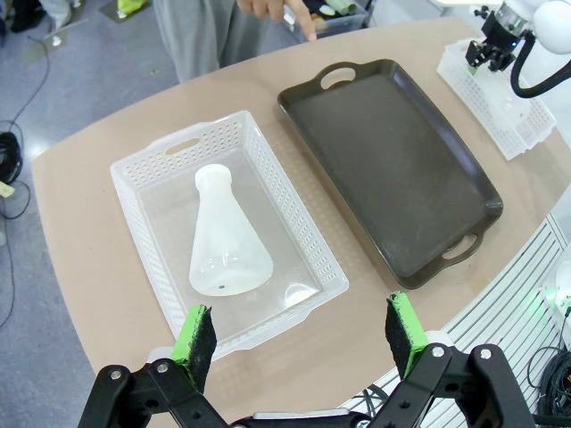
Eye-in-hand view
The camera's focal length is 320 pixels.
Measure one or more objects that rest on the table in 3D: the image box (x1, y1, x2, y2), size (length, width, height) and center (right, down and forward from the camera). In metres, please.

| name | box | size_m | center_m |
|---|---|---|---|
| brown serving tray | [278, 60, 503, 289] | [0.414, 0.295, 0.028] | [0.192, -0.104, 0.530] |

